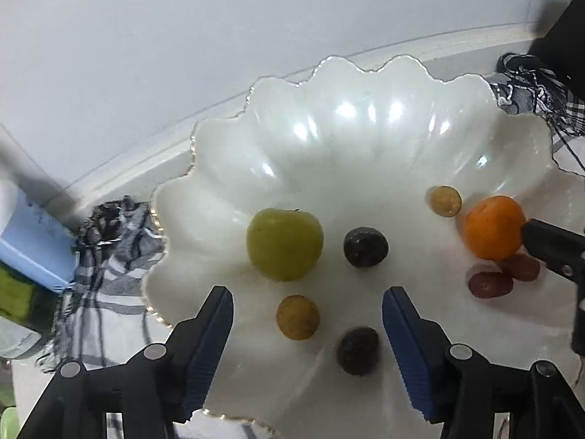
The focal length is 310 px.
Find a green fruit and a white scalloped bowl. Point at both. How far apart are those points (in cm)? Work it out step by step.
Green fruit: pixel (284, 240), depth ≈ 17.6 cm
White scalloped bowl: pixel (354, 147), depth ≈ 24.9 cm
Offset across the image ≈ 8.7 cm
Depth offset = 24.9 - 17.6 = 7.3 cm
Total distance = √(offset across the image² + depth offset²) = √(8.7² + 7.3²) = 11.4 cm
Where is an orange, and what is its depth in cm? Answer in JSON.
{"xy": [491, 227], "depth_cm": 16.6}
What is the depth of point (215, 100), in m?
0.238
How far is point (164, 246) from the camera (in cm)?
17.0
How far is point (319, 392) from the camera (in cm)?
15.0
